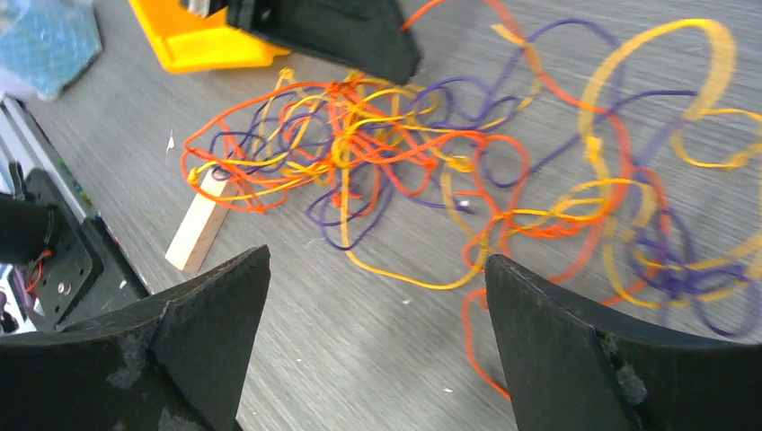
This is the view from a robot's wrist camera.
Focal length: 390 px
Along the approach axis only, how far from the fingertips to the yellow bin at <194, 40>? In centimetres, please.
approximately 21.5 cm
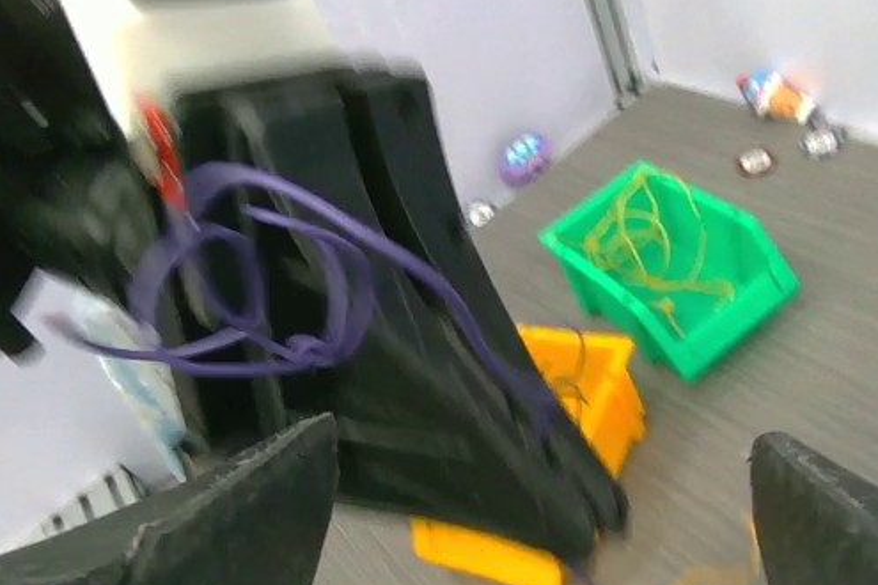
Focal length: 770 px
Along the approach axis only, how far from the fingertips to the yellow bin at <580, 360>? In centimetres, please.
approximately 27.5 cm
